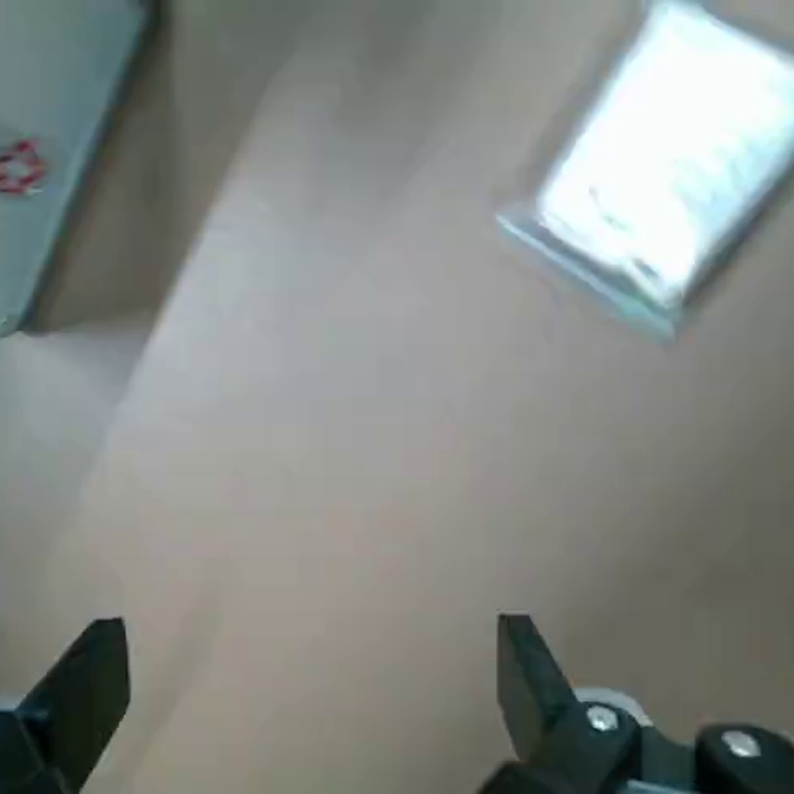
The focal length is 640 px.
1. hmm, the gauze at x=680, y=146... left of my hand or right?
Right, judging by the image.
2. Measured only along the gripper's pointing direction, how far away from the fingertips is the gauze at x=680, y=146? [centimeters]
I'd say 12.9 centimeters.
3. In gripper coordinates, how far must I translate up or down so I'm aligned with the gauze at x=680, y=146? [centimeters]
It's 14.7 centimeters up.
